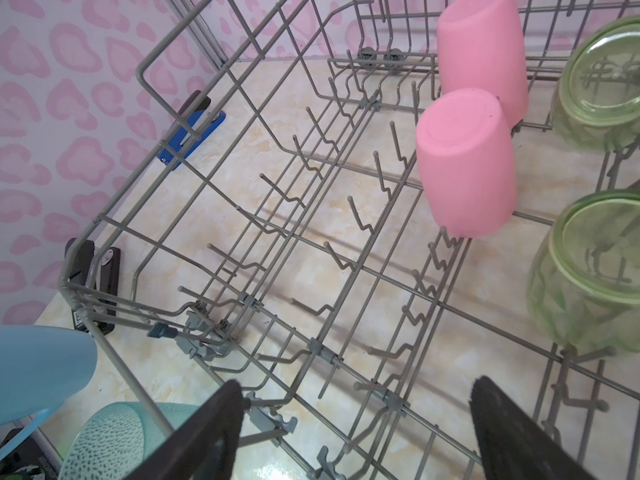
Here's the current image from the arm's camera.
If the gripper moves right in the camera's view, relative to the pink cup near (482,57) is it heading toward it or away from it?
Toward it

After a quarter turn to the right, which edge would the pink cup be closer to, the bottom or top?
Bottom

